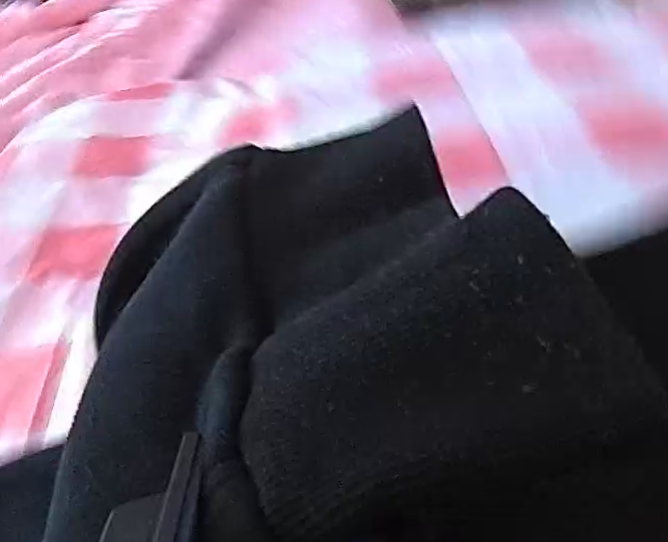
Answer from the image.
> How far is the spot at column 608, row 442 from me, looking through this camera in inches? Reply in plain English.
The spot at column 608, row 442 sits about 4 inches away.
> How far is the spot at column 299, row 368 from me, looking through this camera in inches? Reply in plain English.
The depth is 5 inches.
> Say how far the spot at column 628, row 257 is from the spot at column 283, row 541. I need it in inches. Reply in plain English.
Somewhere around 7 inches.
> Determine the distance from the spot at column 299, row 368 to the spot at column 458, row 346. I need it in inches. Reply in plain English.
1 inch
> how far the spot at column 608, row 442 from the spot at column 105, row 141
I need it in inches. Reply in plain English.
Close to 17 inches.
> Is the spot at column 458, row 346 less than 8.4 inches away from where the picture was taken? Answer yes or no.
Yes
